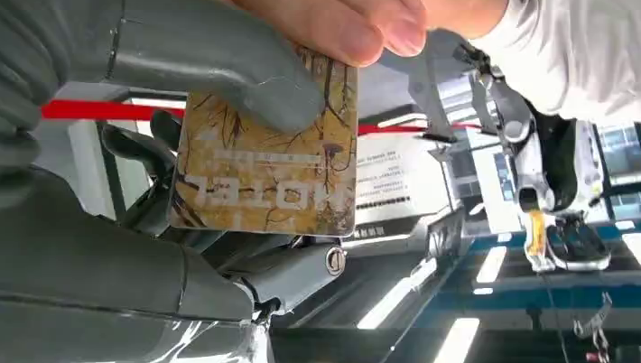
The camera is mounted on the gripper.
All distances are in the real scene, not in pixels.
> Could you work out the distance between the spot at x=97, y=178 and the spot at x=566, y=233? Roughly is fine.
344 cm.
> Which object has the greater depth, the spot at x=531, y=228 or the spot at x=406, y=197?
The spot at x=406, y=197.
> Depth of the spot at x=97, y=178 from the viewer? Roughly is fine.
335 cm.
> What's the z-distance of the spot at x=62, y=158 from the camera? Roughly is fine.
356 cm.
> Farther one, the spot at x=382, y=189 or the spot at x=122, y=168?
The spot at x=382, y=189.
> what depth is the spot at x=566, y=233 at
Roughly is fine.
173 cm.
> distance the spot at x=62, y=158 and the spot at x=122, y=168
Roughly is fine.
83 cm.
